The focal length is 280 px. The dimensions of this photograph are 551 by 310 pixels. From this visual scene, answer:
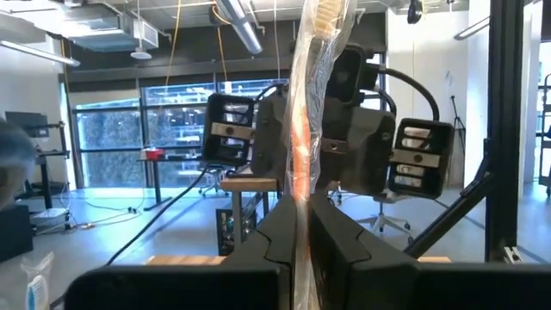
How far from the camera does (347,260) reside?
2.37 inches

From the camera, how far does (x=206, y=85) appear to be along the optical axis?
4554 millimetres

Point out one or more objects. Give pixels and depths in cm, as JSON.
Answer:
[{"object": "wrapped toothbrush", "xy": [309, 113], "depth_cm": 11.0}]

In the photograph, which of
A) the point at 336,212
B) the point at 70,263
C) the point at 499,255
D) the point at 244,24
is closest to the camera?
the point at 336,212

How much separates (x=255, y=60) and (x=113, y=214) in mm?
3081

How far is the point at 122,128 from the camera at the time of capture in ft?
15.558

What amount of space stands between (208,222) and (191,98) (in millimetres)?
2165

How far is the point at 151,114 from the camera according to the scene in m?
4.684

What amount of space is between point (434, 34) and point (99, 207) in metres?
5.824

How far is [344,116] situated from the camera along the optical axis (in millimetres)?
212

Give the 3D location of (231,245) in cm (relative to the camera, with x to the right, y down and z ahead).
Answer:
(-39.4, 75.3, 237.9)

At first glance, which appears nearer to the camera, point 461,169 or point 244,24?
point 244,24

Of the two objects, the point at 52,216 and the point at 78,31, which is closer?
the point at 52,216

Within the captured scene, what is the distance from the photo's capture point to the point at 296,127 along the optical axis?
0.358 ft

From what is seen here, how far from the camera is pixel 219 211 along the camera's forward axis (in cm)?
242.8

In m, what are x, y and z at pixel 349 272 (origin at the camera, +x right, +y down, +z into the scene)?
(0.015, 0.024, 0.059)

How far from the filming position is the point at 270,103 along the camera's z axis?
0.647 ft

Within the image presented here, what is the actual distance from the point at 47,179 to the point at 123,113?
1.518 meters
